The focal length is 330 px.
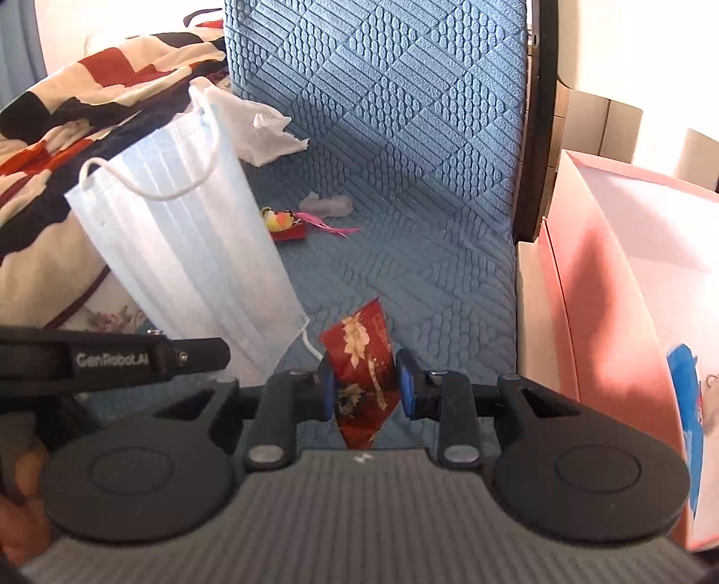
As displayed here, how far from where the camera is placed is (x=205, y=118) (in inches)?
5.34

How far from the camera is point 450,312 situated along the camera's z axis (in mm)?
289

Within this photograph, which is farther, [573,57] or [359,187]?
[359,187]

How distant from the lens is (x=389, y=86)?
0.320m

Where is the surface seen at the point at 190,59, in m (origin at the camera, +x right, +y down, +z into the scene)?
(-0.327, -0.412, 0.462)

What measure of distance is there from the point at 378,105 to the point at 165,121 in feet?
0.843

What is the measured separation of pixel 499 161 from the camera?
32.5 centimetres

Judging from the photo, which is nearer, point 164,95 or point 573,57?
point 573,57

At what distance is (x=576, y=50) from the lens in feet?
0.738

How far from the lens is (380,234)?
1.257ft

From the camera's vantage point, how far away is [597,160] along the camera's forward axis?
0.856ft

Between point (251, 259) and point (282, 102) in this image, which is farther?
point (282, 102)

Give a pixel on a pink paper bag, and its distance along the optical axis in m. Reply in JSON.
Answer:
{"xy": [629, 288], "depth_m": 0.141}

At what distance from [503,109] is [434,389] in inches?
12.08

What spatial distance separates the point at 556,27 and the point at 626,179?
173 mm

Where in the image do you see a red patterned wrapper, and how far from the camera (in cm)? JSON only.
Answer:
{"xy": [364, 373], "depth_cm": 12.4}

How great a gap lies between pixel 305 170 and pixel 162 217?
1.001ft

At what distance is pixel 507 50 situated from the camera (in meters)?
0.249

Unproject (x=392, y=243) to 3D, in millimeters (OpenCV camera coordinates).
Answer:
(30, -40, 370)
